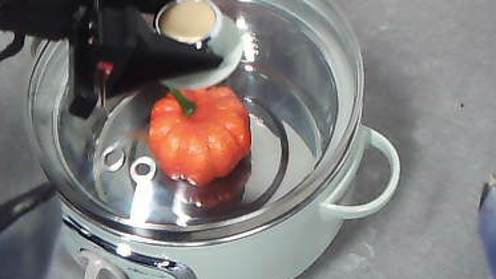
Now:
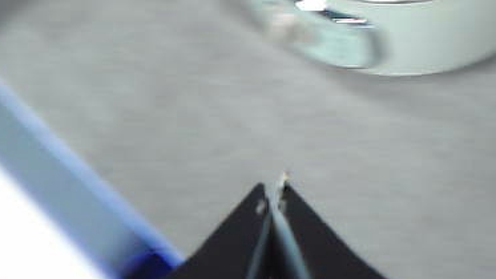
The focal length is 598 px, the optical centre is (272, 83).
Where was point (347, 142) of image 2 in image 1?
out of view
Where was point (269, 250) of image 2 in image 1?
on the gripper
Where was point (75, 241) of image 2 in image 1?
out of view
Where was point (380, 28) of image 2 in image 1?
[191, 267]
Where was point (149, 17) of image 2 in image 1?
out of view
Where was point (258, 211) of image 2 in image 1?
on the gripper
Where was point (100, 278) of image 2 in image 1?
out of view
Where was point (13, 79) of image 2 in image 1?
out of view
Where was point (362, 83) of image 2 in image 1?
out of view
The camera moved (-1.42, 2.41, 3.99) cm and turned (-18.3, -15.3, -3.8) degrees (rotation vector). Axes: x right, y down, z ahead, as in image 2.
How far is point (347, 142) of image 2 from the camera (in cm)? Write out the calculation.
Same point in image 1: out of view, so can't triangulate
Estimated depth: about 45.3 cm
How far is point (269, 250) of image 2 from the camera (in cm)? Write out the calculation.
Same point in image 1: it moves with the camera, so can't triangulate
Estimated depth: about 11.5 cm
